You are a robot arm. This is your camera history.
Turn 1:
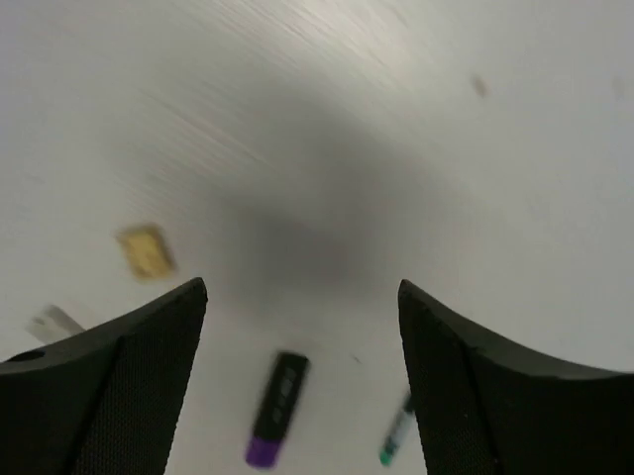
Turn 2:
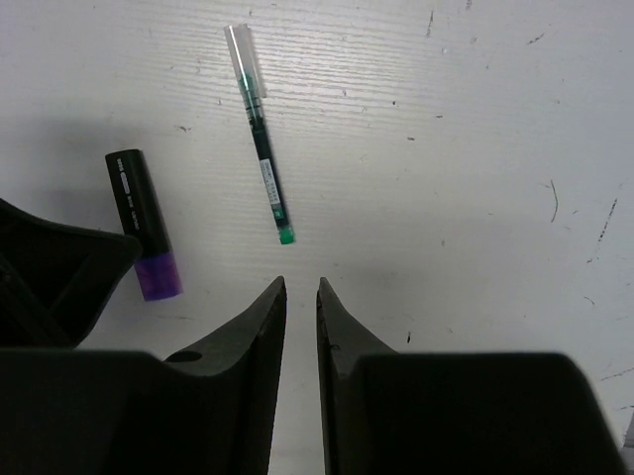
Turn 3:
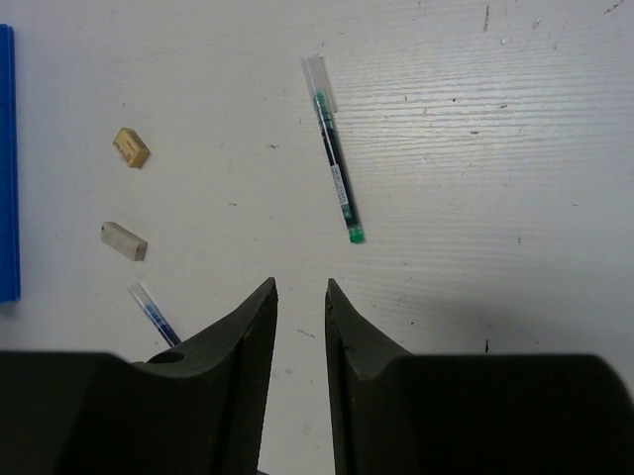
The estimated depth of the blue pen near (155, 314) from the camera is 39.2 cm.
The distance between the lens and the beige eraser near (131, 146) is 36.5 cm.
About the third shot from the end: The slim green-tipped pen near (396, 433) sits 30.9 cm from the camera.
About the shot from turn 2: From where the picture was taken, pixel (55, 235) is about 18.4 cm away.
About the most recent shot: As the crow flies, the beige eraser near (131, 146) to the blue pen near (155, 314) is 16.6 cm.
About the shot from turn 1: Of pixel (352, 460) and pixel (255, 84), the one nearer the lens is pixel (255, 84).
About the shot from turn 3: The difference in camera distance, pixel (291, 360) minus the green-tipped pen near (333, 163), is 4.6 cm.
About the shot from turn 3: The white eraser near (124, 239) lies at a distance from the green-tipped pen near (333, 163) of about 23.6 cm.
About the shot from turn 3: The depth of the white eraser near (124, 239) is 38.7 cm.
